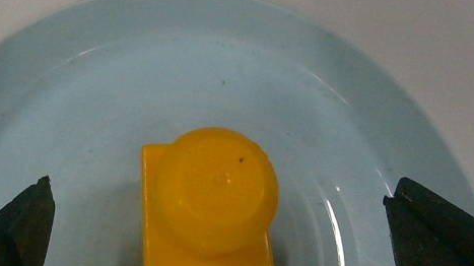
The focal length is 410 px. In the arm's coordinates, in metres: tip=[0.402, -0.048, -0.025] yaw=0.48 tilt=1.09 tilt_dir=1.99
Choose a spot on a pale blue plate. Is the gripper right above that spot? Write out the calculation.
Pale blue plate: at (154, 57)
Going straight down, the gripper lands at: (217, 202)
Gap right in the picture ~ -0.015 m
Gap up in the picture ~ 0.066 m
Picture right, in the arm's axes = (cos(yaw), sin(yaw)) = (cos(0.48), sin(0.48)) = (0.887, 0.462)
Picture up, in the arm's axes = (-sin(yaw), cos(yaw)) = (-0.462, 0.887)
Move = gap right * picture right + gap up * picture up = -0.015 * (0.887, 0.462) + 0.066 * (-0.462, 0.887) = (-0.044, 0.052) m
Goal = tip + move = (0.402, -0.048) + (-0.044, 0.052) = (0.358, 0.004) m
Length of the move = sqrt((-0.044)**2 + 0.052**2) = 0.068 m
Lined up (within 0.02 m)? 0.068 >= 0.02, so no
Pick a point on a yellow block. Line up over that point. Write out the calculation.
Yellow block: at (210, 260)
Going straight down, the gripper lands at: (217, 202)
Gap right in the picture ~ -0.003 m
Gap up in the picture ~ -0.015 m
Picture right, in the arm's axes = (cos(yaw), sin(yaw)) = (cos(0.48), sin(0.48)) = (0.887, 0.462)
Picture up, in the arm's axes = (-sin(yaw), cos(yaw)) = (-0.462, 0.887)
Move = gap right * picture right + gap up * picture up = -0.003 * (0.887, 0.462) + (-0.015) * (-0.462, 0.887) = (0.004, -0.015) m
Goal = tip + move = (0.402, -0.048) + (0.004, -0.015) = (0.406, -0.063) m
Length of the move = sqrt(0.004**2 + (-0.015)**2) = 0.016 m
Lined up to begin with (within 0.02 m)? 0.016 < 0.02, so yes
